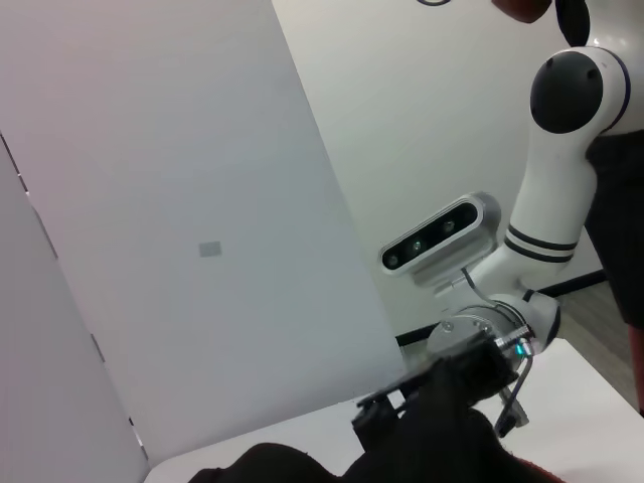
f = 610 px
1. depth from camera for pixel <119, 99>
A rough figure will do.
Maybe 819 mm.
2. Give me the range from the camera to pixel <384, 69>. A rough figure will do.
Approximately 2159 mm.
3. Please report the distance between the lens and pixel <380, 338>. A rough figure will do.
I'd say 883 mm.
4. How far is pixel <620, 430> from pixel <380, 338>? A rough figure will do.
Around 361 mm, point to point.
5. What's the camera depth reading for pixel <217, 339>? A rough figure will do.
Close to 884 mm.
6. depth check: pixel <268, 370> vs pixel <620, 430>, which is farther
Farther: pixel <268, 370>
